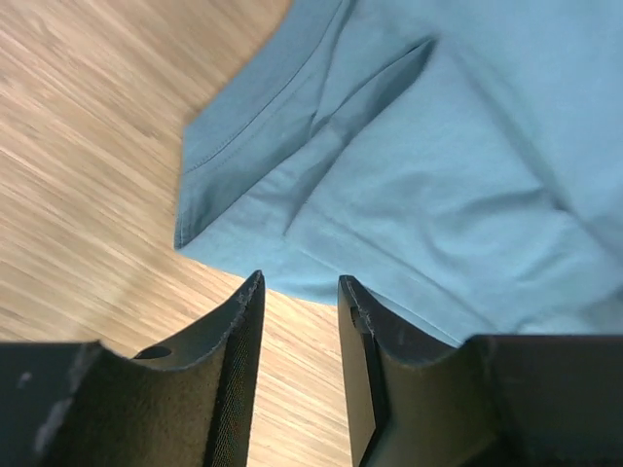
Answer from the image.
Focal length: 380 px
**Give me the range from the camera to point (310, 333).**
28.6 centimeters.

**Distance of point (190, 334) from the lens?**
8.8 centimeters.

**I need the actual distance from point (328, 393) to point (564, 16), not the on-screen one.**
30.0 centimeters.

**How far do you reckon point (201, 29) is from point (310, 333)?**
20.8 centimeters.

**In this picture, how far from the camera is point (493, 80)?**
20.3 centimeters.

